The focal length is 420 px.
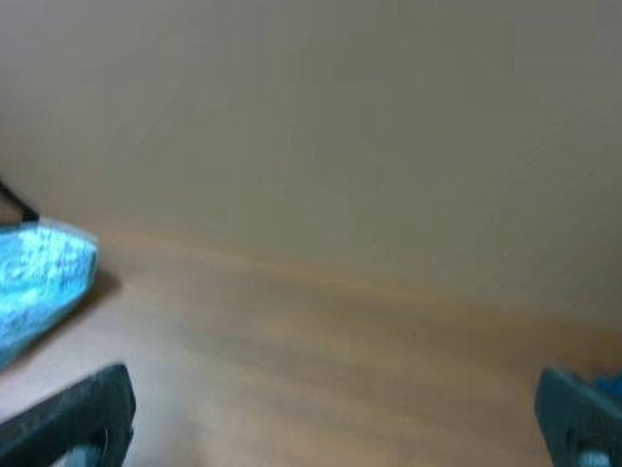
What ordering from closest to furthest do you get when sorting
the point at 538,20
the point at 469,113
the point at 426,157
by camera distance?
the point at 538,20 < the point at 469,113 < the point at 426,157

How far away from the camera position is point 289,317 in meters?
0.633

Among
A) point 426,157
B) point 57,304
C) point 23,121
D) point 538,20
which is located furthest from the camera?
point 23,121

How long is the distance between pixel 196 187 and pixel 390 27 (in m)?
0.412

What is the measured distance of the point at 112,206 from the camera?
0.836m

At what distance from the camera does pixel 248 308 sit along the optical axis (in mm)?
653

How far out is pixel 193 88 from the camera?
2.094 feet

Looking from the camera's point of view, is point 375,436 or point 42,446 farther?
point 375,436

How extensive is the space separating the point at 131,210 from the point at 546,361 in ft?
2.441

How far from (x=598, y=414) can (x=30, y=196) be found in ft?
3.439

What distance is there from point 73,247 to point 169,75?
0.304 meters

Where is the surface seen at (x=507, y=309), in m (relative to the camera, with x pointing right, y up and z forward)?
(0.308, -0.119, 0.635)

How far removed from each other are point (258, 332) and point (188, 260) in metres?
0.234

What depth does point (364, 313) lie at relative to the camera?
0.637m

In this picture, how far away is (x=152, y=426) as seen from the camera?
1.590ft

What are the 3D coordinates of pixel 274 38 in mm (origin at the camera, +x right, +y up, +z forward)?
(-47, 256, 555)

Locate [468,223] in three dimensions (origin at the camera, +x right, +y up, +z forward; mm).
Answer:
(227, 14, 589)

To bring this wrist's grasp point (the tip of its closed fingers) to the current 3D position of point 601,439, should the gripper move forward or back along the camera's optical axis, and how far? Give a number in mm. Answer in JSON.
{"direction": "back", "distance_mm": 25}

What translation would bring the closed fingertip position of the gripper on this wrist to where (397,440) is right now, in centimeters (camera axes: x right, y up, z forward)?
(8.8, -19.4, 36.2)

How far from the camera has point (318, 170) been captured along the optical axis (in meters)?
0.633

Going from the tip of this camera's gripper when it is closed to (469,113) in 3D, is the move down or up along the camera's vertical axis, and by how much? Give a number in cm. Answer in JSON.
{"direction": "up", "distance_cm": 18.5}

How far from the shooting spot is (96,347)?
0.589 meters

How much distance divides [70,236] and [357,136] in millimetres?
506

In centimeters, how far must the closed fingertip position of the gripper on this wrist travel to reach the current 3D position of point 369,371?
47.4

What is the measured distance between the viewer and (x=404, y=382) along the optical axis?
52.5 cm

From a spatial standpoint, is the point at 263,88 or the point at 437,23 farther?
the point at 263,88

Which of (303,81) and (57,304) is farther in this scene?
(57,304)
